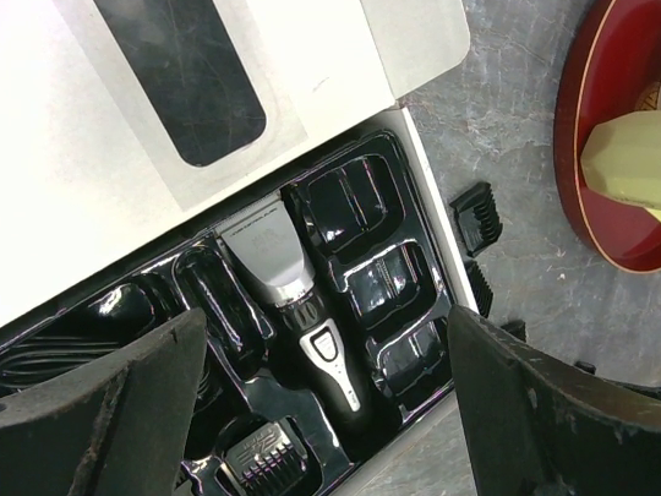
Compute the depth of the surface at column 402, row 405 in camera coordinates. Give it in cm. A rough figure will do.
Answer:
32cm.
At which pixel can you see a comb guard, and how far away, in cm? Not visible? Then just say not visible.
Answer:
column 261, row 462, 28cm
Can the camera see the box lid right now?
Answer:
Yes.
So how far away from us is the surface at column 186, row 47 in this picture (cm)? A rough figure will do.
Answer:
21cm.
